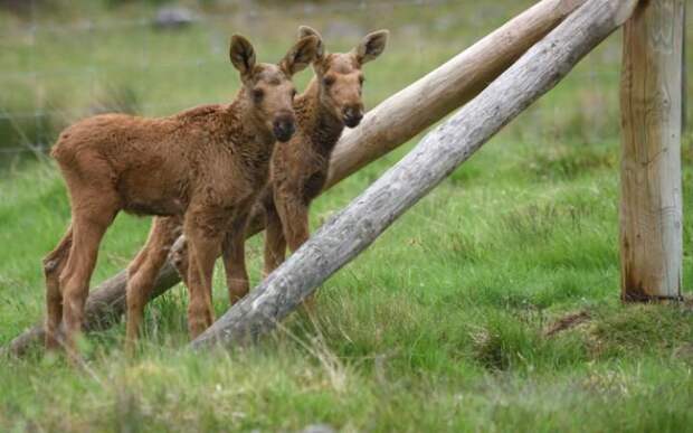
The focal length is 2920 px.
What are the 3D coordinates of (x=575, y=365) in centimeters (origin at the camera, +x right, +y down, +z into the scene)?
(134, 87, 1708)

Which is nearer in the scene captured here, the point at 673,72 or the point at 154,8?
the point at 673,72

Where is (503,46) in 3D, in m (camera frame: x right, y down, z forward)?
(0.98, -1.06, 18.23)

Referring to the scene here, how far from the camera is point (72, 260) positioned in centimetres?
1725

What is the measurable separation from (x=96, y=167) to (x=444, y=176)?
2110 millimetres

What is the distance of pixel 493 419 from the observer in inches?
548

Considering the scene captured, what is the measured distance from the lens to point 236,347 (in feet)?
49.9

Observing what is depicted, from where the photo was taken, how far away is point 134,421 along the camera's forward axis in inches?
523

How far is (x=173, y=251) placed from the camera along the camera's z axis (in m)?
18.3

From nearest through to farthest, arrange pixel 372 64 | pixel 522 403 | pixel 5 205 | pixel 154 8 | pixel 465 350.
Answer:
pixel 522 403 < pixel 465 350 < pixel 5 205 < pixel 372 64 < pixel 154 8

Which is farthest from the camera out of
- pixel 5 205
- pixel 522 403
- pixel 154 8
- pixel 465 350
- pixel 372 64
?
pixel 154 8

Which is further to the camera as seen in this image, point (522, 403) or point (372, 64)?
point (372, 64)

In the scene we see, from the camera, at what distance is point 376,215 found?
52.1 ft

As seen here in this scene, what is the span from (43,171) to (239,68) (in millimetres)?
10416

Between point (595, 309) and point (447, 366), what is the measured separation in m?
2.57

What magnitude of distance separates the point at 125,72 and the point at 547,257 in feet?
69.9

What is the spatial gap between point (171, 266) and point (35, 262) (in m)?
5.65

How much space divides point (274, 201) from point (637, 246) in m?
2.67

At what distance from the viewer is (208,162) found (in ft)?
58.0

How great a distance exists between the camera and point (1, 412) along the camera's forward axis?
46.6ft

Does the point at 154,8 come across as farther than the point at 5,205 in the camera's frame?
Yes

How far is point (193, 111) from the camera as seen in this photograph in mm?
18219

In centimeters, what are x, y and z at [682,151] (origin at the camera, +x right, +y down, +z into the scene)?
(295, -57, 2562)
